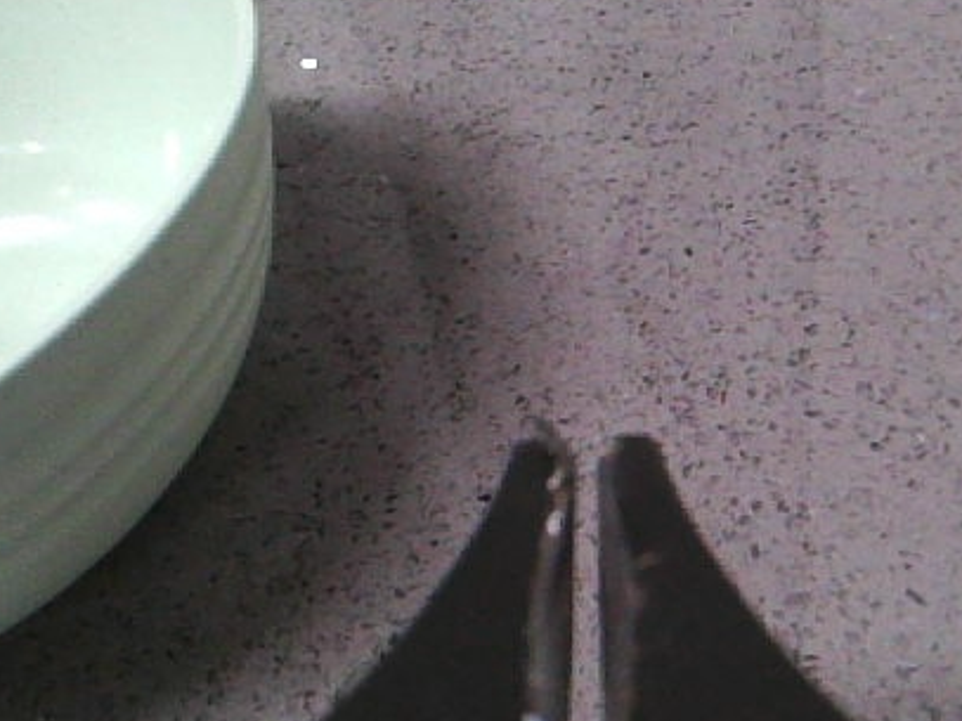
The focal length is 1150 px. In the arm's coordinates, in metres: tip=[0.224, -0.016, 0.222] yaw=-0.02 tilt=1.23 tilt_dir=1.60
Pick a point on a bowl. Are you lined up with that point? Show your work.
Bowl: at (24, 254)
Spot straight below the gripper: below the picture
Error right in the picture ≈ -0.151 m
Error up in the picture ≈ 0.153 m
Picture right, in the arm's axes = (cos(yaw), sin(yaw)) = (cos(-0.02), sin(-0.02)) = (1.000, -0.020)
Picture up, in the arm's axes = (-sin(yaw), cos(yaw)) = (0.020, 1.000)
Move = error right × picture right + error up × picture up = -0.151 × (1.000, -0.020) + 0.153 × (0.020, 1.000) = (-0.148, 0.156) m
Goal = tip + move = (0.224, -0.016) + (-0.148, 0.156) = (0.076, 0.140) m
Distance to move = √((-0.148)² + 0.156²) = 0.215 m
Lined up (within 0.02 m)? 0.215 ≥ 0.02, so no
